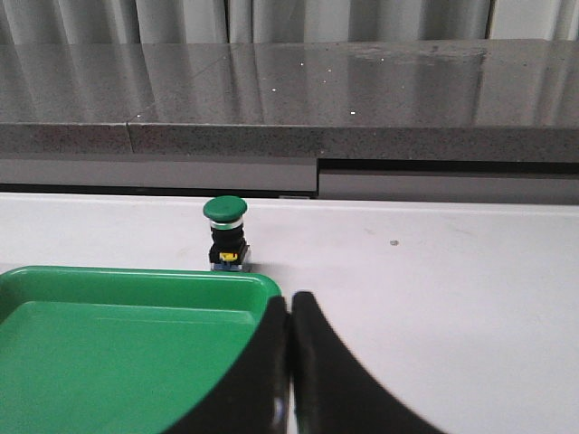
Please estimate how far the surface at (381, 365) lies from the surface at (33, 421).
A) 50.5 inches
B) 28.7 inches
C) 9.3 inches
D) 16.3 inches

C) 9.3 inches

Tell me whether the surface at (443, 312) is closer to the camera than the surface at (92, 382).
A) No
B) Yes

A) No

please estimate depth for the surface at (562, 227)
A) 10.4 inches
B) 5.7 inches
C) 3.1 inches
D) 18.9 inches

D) 18.9 inches

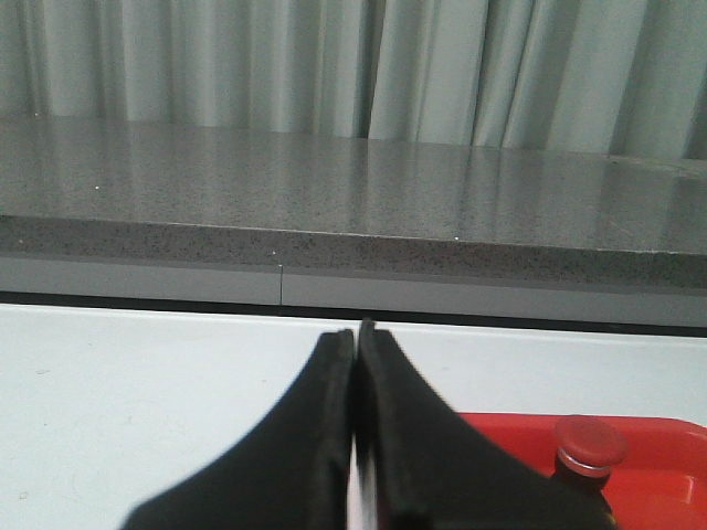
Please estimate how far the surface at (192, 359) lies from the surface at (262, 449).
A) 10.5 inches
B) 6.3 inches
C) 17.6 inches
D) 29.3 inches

C) 17.6 inches

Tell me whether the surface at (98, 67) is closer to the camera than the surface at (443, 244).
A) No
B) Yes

A) No

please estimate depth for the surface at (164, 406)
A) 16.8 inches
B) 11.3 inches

A) 16.8 inches

